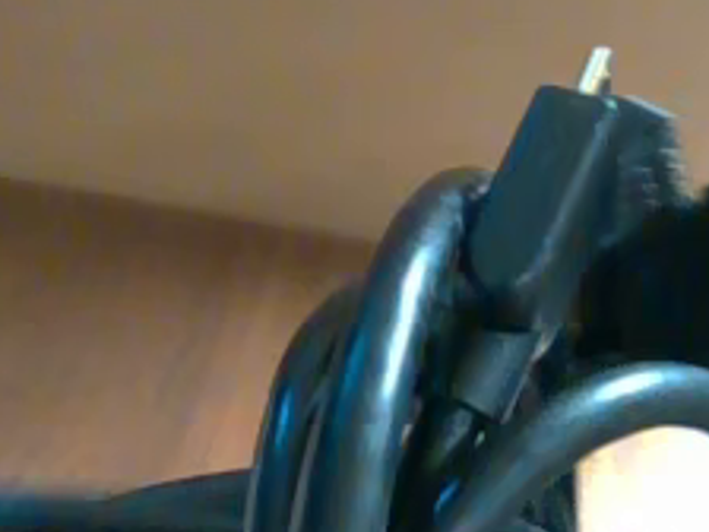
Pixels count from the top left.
Operator: Depth of the point at (688, 479) from the viewer? Reply in plain English.
Robot: By my estimate, the point at (688, 479) is 68.8cm from the camera.
Operator: How far back is the point at (327, 201) relative to the point at (672, 467), as seen by the camera? Reply in plain English.
Robot: The depth offset of the point at (327, 201) relative to the point at (672, 467) is 19.8cm.
Operator: In this picture, how far from the camera is the point at (39, 36)? Reply in plain English.
Robot: Relative to the camera, the point at (39, 36) sits at a depth of 84.8cm.
Operator: How far from the camera would you say the point at (492, 375) is? Reply in plain English.
Robot: From the lens, the point at (492, 375) is about 10.1cm away.
Operator: Report the depth value at the point at (42, 387). Reply in plain English.
Robot: The range from the camera to the point at (42, 387) is 68.7cm.
Operator: Estimate depth: the point at (80, 201). Reply in plain English.
Robot: The depth of the point at (80, 201) is 89.7cm.
